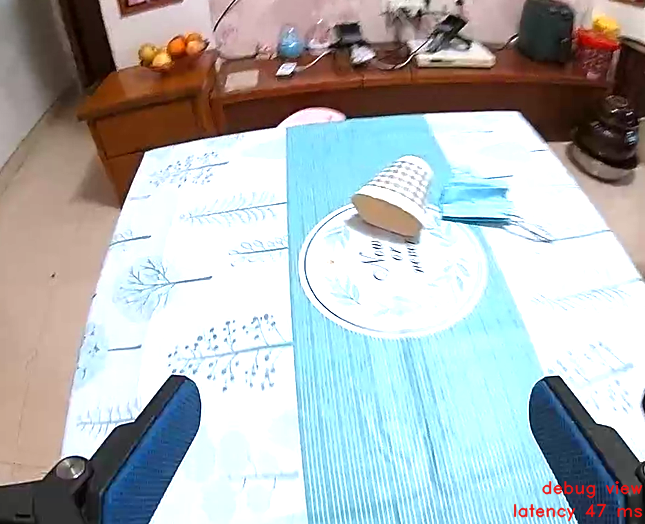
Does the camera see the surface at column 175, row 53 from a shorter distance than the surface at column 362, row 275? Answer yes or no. no
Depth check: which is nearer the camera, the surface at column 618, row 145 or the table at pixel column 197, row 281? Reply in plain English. The table at pixel column 197, row 281, it seems.
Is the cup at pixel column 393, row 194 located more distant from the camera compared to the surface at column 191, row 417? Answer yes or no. yes
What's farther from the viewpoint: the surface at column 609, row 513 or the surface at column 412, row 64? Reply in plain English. The surface at column 412, row 64 lies farther out.
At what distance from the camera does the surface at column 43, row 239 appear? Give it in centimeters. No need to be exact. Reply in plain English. The depth is 159 cm.
